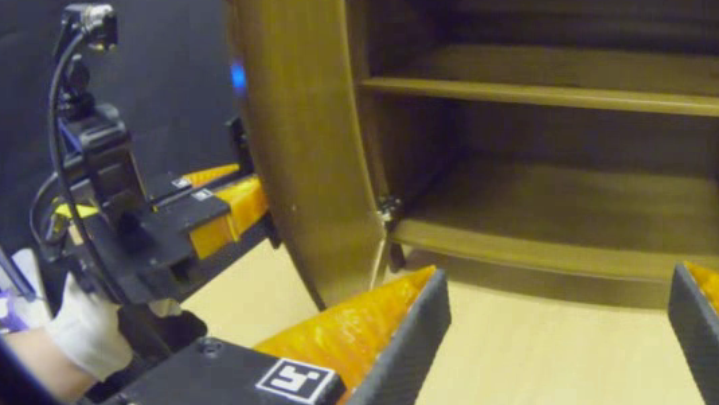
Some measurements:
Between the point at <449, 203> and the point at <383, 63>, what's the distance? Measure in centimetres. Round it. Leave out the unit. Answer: 31
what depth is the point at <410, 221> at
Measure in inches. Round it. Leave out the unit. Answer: 29
